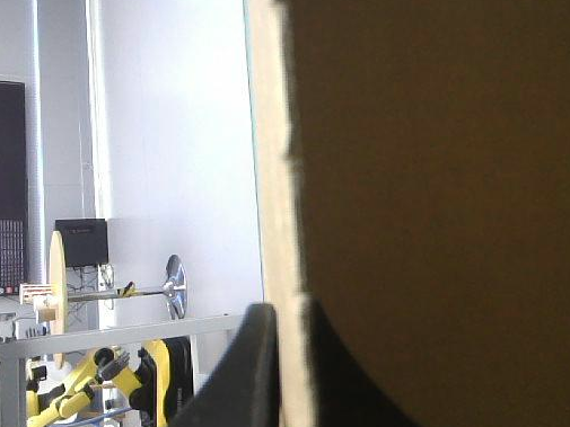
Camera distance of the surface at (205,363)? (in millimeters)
2978 millimeters

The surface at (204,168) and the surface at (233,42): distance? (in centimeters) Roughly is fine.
66 centimeters

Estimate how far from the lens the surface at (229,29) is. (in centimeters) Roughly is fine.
257 centimeters

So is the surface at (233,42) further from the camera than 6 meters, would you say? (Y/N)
N

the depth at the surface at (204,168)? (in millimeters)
2852 millimeters

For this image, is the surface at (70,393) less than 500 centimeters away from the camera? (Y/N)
Y

